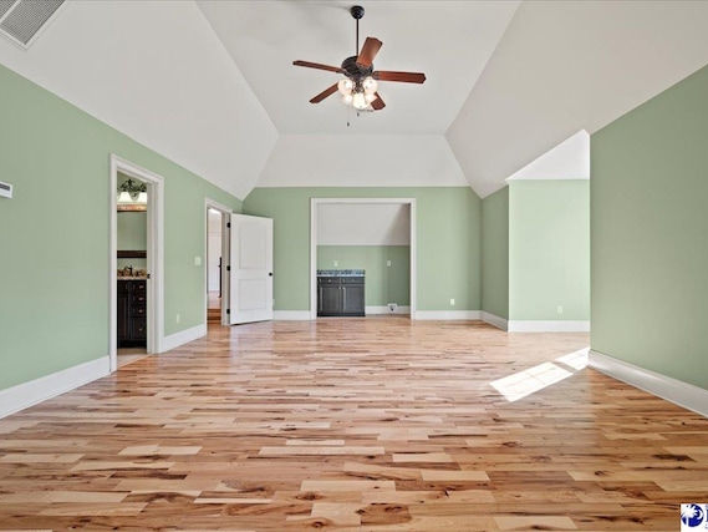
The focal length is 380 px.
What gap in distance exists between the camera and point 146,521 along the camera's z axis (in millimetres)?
1538

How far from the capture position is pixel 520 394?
3028 millimetres

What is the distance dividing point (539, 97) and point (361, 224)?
16.4ft

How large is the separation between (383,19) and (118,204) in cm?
410

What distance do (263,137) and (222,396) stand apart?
4.67 meters

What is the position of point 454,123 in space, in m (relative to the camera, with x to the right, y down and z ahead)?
(1.65, -2.31, 6.15)

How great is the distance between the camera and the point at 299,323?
7181 mm

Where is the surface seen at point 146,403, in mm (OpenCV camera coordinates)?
(-1553, 1026, 2907)

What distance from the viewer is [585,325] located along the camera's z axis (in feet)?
19.9

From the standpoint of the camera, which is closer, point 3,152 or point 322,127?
point 3,152

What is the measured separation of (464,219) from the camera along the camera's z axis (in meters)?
7.52

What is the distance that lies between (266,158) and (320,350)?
4.10m

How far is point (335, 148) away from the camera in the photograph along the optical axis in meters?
6.96

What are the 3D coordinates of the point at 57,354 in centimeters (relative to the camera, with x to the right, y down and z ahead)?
(-235, 70, 311)

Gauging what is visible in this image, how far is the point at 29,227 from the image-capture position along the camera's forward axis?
282 centimetres

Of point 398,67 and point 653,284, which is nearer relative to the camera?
point 653,284

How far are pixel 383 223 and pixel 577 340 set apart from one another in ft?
14.8

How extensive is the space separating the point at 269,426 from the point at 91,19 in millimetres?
3122

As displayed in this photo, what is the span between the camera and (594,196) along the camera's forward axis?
12.7 feet

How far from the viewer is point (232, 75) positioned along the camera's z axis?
15.0 feet

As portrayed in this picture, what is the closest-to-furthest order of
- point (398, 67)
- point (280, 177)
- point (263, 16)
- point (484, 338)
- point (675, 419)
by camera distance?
1. point (675, 419)
2. point (263, 16)
3. point (398, 67)
4. point (484, 338)
5. point (280, 177)

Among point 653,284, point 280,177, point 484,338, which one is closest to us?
point 653,284

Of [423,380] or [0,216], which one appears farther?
[423,380]
